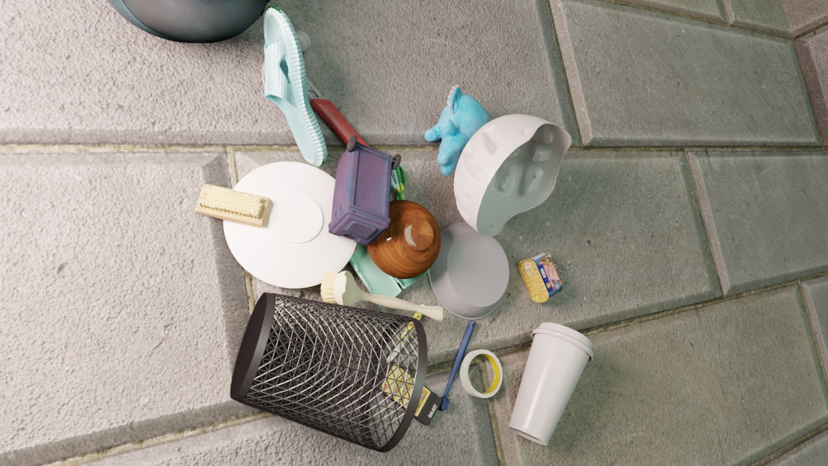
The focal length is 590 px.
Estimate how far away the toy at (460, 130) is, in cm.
121.9
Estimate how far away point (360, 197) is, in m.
0.973
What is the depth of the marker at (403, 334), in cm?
110.9
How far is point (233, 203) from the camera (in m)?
0.941
